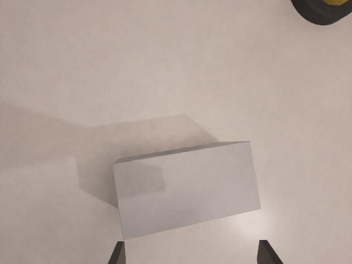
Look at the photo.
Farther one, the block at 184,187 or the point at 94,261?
The point at 94,261 is more distant.

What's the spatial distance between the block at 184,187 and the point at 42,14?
~224 mm

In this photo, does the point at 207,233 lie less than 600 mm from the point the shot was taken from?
Yes

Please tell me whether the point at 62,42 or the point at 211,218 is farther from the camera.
It would be the point at 62,42.

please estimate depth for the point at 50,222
Approximately 224 mm.

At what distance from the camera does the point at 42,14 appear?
It's 233 mm away.

